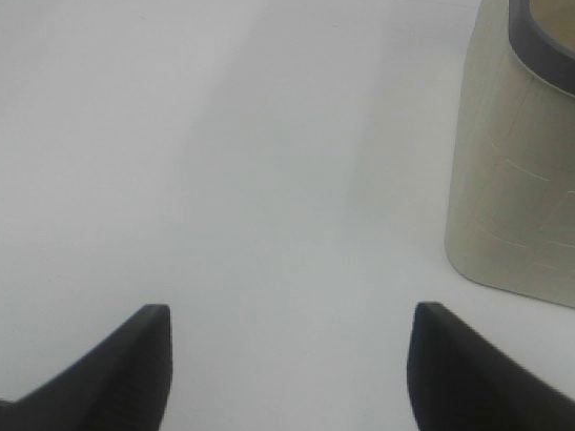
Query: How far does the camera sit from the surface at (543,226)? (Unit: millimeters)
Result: 335 millimeters.
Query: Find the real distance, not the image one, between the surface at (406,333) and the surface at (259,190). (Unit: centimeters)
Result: 17.4 centimeters.
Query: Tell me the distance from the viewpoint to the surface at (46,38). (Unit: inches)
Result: 23.1 inches.
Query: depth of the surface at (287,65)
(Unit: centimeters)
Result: 57.7 centimeters.
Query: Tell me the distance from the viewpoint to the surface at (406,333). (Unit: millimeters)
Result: 385 millimeters.
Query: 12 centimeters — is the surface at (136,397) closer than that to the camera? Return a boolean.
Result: True
